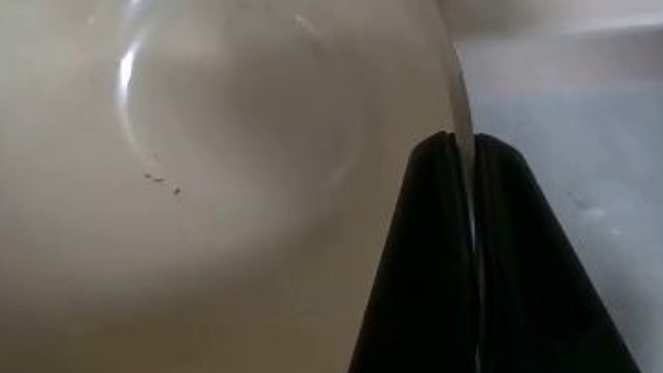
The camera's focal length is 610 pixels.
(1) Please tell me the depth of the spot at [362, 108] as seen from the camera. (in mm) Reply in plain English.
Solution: The camera sees the spot at [362, 108] at a depth of 184 mm.
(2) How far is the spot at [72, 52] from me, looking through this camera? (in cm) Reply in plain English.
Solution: The spot at [72, 52] is at a depth of 20.2 cm.
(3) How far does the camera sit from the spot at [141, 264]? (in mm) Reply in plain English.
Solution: The camera is separated from the spot at [141, 264] by 204 mm.
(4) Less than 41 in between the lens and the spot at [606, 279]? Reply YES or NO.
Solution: YES.
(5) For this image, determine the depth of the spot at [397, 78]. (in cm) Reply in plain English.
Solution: In this image, the depth of the spot at [397, 78] is roughly 17.2 cm.
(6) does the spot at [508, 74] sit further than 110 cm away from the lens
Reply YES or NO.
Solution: NO.
